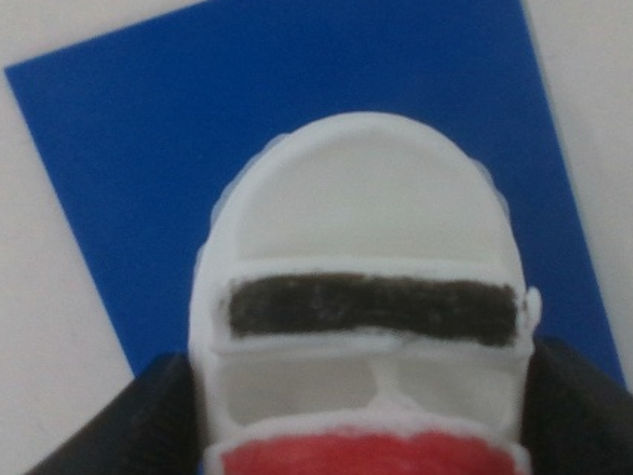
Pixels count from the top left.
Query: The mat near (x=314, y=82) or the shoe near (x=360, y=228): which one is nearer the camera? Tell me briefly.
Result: The nearer one is the shoe.
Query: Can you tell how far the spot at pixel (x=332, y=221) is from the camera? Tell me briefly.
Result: Around 96 millimetres.
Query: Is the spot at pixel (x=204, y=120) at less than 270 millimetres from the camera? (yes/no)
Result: Yes
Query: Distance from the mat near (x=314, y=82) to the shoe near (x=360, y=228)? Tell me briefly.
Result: Estimated: 53 millimetres.
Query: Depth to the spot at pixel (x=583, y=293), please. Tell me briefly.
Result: Maybe 152 millimetres.
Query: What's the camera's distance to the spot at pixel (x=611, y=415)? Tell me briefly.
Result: It's roughly 89 millimetres from the lens.
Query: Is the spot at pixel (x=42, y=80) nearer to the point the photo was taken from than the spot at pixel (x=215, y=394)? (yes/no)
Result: No
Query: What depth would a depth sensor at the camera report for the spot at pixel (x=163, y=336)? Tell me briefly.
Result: Depth: 146 millimetres.
